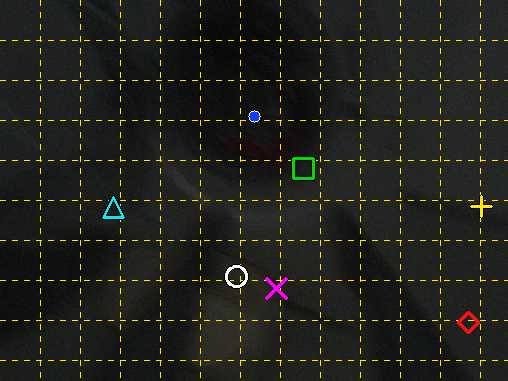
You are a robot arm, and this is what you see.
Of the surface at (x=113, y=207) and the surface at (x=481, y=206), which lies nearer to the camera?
The surface at (x=113, y=207).
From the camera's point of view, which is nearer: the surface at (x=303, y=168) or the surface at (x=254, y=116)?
The surface at (x=303, y=168).
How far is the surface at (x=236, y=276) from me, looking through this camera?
~539 mm.
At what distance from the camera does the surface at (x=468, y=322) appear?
~547 mm.
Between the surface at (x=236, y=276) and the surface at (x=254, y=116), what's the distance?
~465 mm.
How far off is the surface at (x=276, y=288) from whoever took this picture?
~458 mm.
